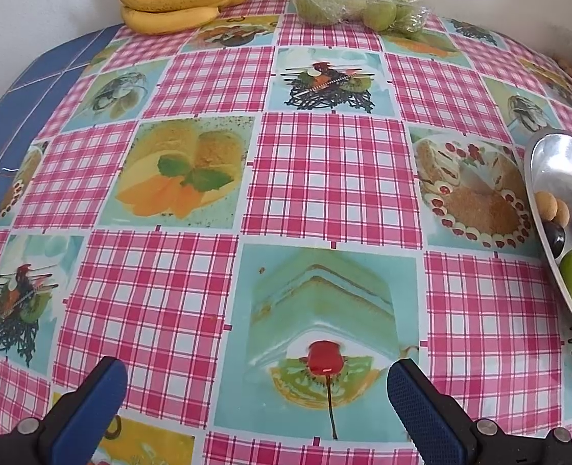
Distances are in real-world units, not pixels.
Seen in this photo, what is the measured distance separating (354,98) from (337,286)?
0.187 meters

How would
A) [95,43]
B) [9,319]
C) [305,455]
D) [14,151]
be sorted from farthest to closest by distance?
[95,43] > [14,151] > [9,319] > [305,455]

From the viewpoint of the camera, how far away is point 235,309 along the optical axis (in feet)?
0.604

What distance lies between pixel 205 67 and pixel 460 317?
0.346m

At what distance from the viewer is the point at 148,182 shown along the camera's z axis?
0.239m

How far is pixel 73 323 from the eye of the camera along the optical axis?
18.0 centimetres

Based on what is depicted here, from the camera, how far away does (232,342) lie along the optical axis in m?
0.174

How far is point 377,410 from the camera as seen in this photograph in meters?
0.151

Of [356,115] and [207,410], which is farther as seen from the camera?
[356,115]

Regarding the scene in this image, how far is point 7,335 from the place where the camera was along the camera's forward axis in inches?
6.89

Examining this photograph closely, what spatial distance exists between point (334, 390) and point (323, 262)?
7.9cm

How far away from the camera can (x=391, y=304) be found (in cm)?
18.2

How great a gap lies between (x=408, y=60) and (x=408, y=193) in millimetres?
204

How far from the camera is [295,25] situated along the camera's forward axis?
36.3 cm

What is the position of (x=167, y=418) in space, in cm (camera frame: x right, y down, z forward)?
(-6.8, 10.8, 15.1)

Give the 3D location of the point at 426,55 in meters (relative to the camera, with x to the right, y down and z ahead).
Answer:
(0.176, -0.222, 0.316)

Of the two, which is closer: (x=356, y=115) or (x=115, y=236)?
(x=115, y=236)

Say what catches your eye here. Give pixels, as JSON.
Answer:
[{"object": "plate", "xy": [556, 163]}]
